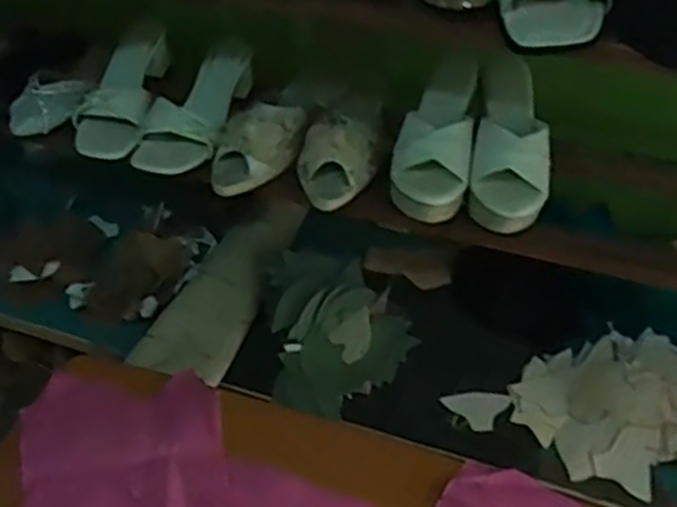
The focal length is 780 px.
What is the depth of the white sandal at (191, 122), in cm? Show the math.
Endpoints: (233, 41), (156, 174)
True size ≈ 19.0 cm
Apparent size = sqrt((233 - 156)^2 + (174 - 41)^2) = 154 px
Depth = focal length * true size / apparent size = 780 * 19.0 / 154 = 96.2 cm
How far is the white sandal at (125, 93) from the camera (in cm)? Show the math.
Endpoints: (147, 22), (94, 158)
True size ≈ 18.7 cm
Apparent size = sqrt((147 - 94)^2 + (158 - 22)^2) = 146 px
Depth = focal length * true size / apparent size = 780 * 18.7 / 146 = 99.9 cm
